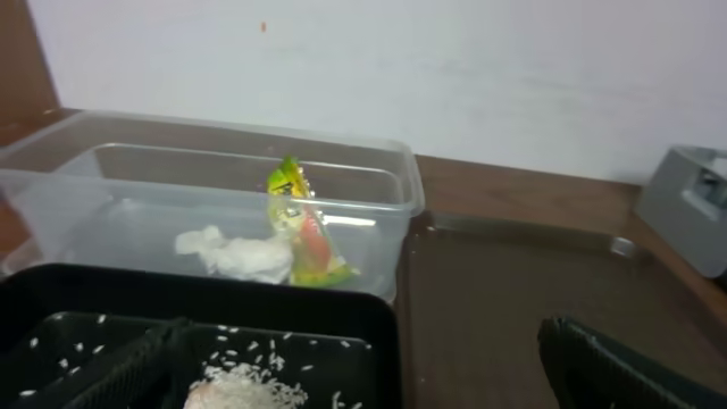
Are the gripper fingertips closer than 17 centimeters to the black tray at 57,297?
=> Nope
How far should the end effector advance along its axis to be level with the brown tray at 495,274?
=> That'd be 23.4 centimeters.
How far is the brown tray at 495,274 laterally from where the fingertips are?
=> My estimate is 13.1 centimeters right.
